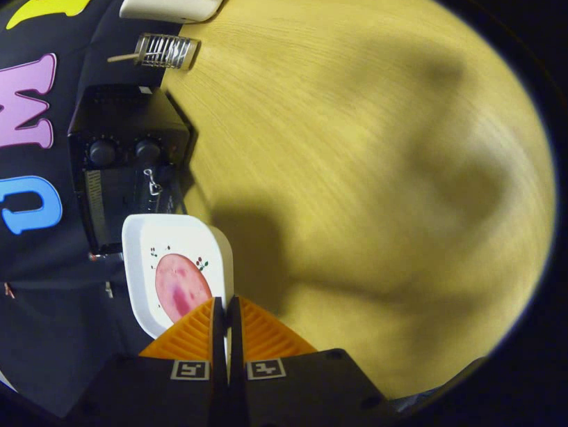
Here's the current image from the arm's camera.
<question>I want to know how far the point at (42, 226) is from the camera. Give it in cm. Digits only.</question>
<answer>47</answer>
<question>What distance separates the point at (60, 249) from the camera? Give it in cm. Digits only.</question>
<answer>60</answer>
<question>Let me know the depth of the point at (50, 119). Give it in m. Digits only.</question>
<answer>0.30</answer>
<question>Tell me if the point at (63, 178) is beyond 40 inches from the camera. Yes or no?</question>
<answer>No</answer>
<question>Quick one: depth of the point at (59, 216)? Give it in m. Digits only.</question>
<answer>0.52</answer>
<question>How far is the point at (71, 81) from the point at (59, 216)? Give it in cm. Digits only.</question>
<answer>59</answer>
